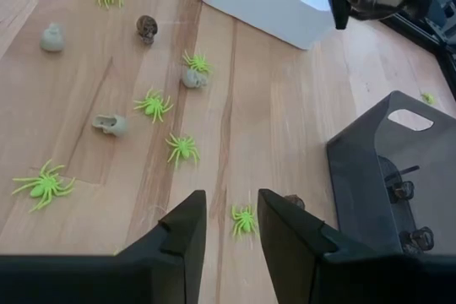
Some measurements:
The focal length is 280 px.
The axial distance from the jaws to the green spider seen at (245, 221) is 9 cm.
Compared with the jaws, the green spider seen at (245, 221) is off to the right.
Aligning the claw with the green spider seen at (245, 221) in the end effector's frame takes 2 cm to the right and 7 cm down.
